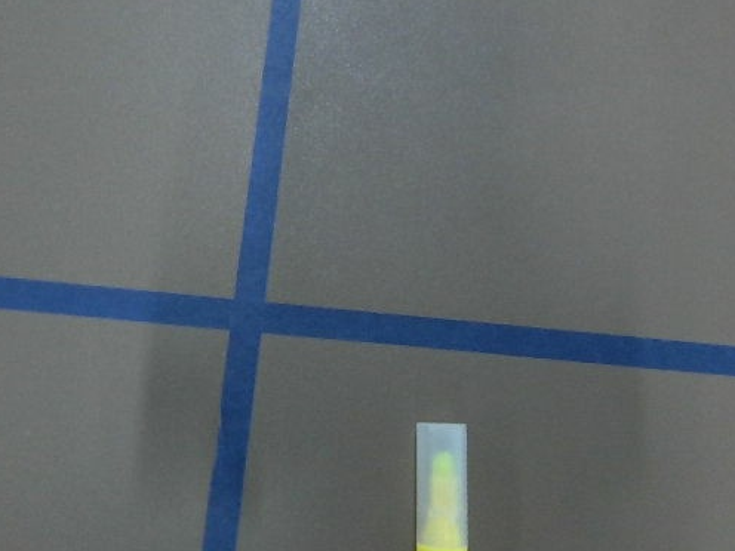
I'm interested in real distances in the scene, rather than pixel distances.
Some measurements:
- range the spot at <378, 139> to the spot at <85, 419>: 13 centimeters
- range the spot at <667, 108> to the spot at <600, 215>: 5 centimeters
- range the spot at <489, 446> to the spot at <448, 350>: 3 centimeters
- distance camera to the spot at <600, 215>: 24 centimeters
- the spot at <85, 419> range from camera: 21 centimeters
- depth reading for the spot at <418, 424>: 22 centimeters
